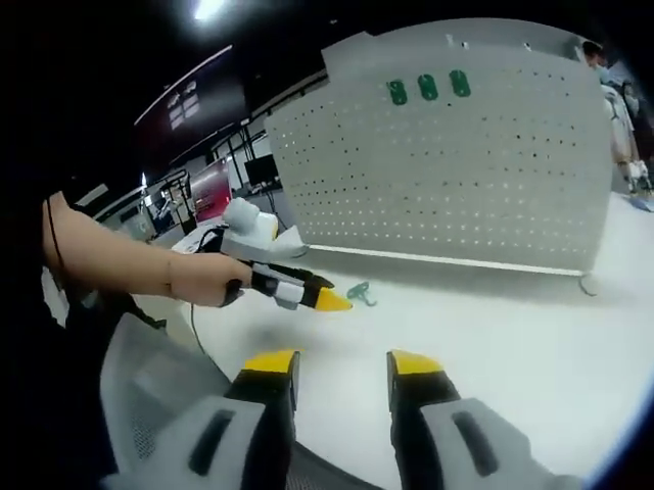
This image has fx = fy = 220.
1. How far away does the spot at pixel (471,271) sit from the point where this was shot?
33.6 cm
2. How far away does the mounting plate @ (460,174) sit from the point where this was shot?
28.6 cm
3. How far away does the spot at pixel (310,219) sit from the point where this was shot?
53.9 cm
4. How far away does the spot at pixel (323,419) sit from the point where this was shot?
18.5 cm
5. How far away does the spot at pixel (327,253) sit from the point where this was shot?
54.1 cm
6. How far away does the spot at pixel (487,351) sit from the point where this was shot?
19.7 cm
